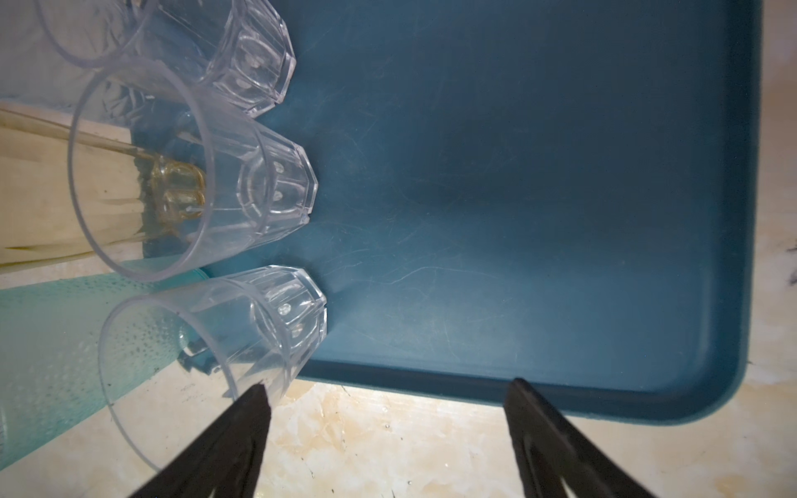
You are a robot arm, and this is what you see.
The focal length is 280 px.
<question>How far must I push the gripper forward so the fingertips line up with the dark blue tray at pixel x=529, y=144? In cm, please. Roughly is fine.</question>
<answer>About 10 centimetres.</answer>
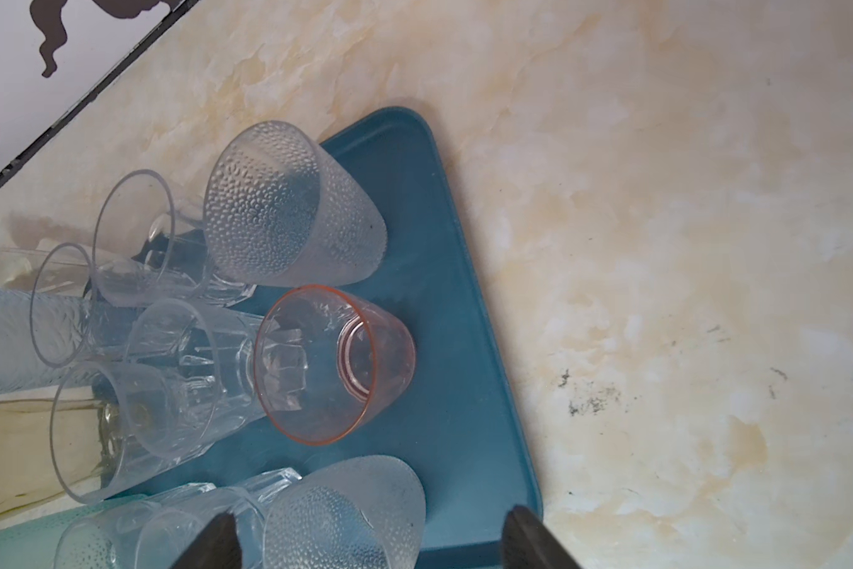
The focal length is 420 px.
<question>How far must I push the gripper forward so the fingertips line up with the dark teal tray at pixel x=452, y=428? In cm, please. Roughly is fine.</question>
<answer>About 14 centimetres.</answer>
